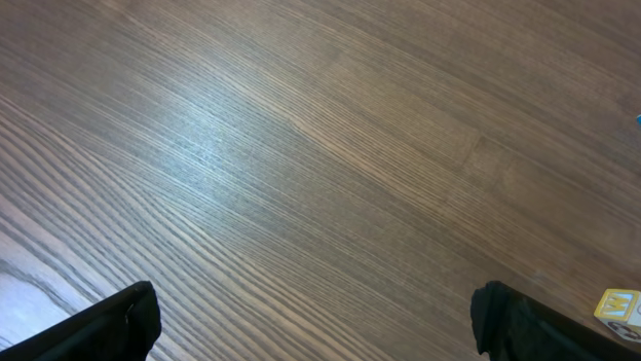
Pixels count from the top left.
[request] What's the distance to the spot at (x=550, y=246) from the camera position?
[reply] ~30.6 cm
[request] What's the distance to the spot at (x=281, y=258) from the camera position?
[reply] ~28.8 cm
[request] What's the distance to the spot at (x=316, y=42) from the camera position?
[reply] ~34.6 cm
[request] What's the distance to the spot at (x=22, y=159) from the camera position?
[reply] ~29.5 cm
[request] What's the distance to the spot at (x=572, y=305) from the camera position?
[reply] ~29.4 cm
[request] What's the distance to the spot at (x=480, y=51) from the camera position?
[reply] ~35.7 cm
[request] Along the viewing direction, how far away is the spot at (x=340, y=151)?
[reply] ~31.6 cm
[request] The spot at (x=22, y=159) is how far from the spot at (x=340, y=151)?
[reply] ~28.6 cm
